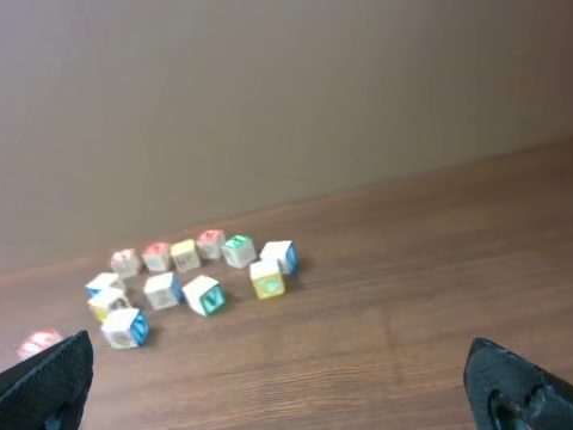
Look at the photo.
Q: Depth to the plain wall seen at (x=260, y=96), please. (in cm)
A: 55.9 centimeters
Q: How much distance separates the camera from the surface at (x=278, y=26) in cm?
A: 51.8 centimeters
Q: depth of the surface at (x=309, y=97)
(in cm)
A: 56.1 centimeters
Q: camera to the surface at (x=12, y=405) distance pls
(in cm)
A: 6.7 centimeters
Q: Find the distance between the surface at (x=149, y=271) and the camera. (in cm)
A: 54.8 centimeters
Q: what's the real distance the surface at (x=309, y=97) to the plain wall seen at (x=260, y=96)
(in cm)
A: 7.1 centimeters
